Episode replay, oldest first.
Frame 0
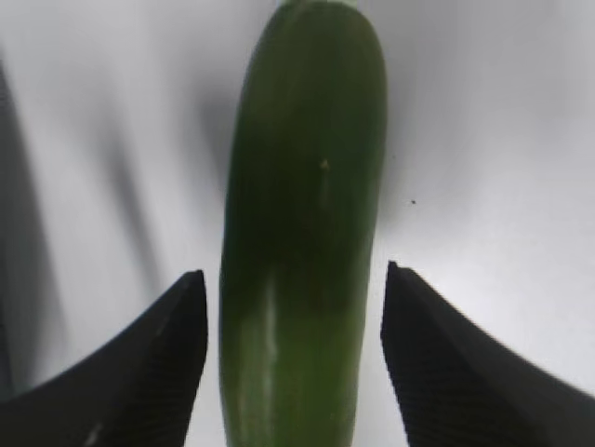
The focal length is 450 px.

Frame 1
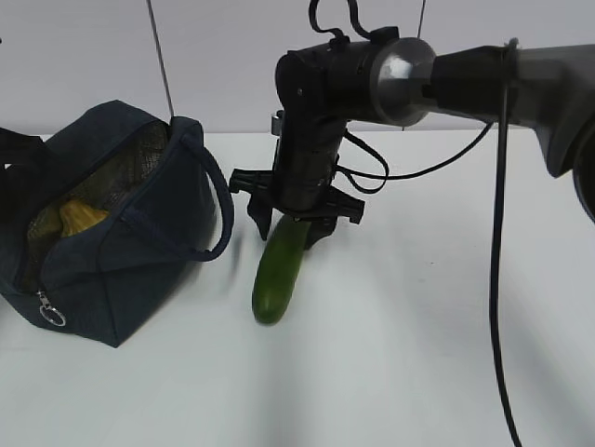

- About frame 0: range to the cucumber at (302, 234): 114 millimeters
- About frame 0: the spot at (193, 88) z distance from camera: 158 millimeters
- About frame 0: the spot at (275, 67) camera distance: 113 millimeters
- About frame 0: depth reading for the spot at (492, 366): 76 millimeters
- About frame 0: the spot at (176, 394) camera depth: 94 millimeters
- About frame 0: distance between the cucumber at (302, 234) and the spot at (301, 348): 31 millimeters
